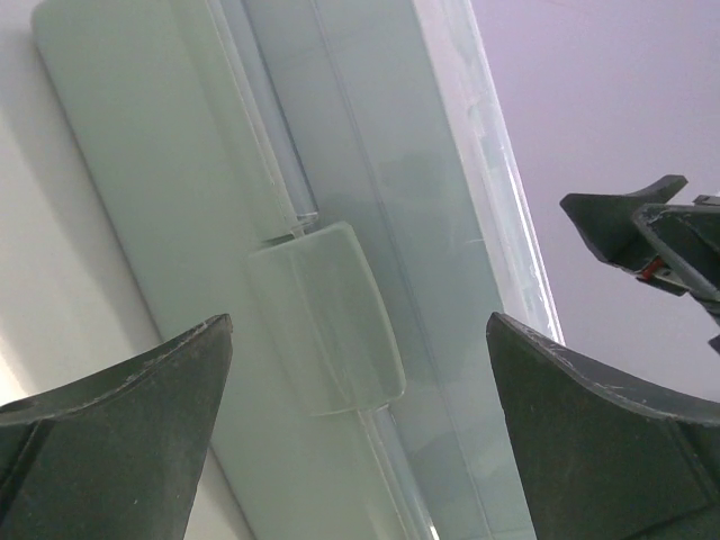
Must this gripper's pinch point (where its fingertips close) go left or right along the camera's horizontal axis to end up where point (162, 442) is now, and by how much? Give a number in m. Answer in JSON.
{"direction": "left", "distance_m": 0.044}

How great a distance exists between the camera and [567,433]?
91 millimetres

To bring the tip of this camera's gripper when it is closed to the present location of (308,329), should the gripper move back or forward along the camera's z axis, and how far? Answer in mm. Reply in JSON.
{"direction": "forward", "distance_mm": 58}

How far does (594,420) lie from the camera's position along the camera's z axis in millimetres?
80

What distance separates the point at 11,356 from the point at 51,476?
0.14 m

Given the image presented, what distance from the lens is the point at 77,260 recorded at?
0.21 meters

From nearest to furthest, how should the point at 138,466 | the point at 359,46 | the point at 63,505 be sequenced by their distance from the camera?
the point at 63,505 → the point at 138,466 → the point at 359,46

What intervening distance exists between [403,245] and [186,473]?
13.5 cm

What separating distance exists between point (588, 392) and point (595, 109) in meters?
0.69

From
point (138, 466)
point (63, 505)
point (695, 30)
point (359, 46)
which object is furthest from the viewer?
point (695, 30)

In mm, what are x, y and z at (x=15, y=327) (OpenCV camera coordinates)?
(-142, 23, 172)

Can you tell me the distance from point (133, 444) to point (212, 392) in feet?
0.14

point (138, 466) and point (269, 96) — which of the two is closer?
point (138, 466)

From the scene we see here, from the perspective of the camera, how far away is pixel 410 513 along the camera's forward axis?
233 millimetres

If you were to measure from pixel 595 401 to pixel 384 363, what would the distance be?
133 mm

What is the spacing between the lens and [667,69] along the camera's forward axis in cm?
61.1

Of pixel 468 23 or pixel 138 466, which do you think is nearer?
pixel 138 466

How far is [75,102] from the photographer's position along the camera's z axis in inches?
8.44

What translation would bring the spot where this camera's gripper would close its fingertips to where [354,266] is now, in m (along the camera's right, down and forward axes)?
(-0.004, -0.020, 0.050)

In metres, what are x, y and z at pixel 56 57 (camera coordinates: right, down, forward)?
(-0.153, -0.104, 0.211)

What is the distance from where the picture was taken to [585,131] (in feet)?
2.15

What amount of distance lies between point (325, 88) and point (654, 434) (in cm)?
18.4

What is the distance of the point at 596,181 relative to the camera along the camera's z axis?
0.67m

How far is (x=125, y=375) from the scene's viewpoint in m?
0.09

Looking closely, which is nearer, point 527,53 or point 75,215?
point 75,215

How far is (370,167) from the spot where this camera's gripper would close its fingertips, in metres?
0.09

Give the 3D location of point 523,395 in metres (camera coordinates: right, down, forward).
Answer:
(0.042, 0.033, 0.115)
